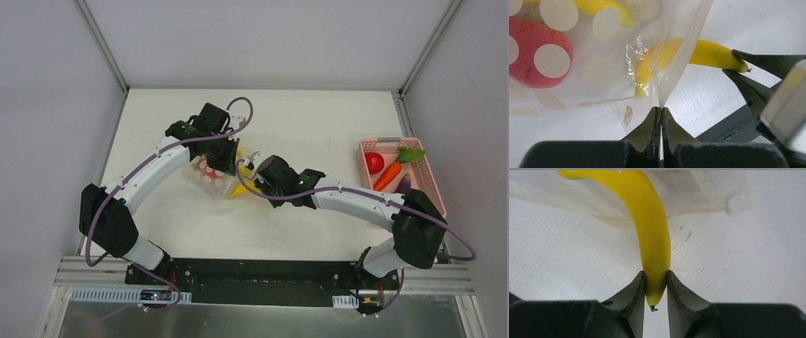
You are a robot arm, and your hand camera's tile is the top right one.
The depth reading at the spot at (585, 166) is three centimetres.
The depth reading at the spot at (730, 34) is thirty-one centimetres.
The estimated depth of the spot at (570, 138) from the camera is twenty-eight centimetres.
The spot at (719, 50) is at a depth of twenty-three centimetres.
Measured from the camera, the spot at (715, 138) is thirty-nine centimetres away.
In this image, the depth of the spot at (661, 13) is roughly twenty-seven centimetres.
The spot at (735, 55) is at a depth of twenty-three centimetres.
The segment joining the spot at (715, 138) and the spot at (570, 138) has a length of thirty centimetres.
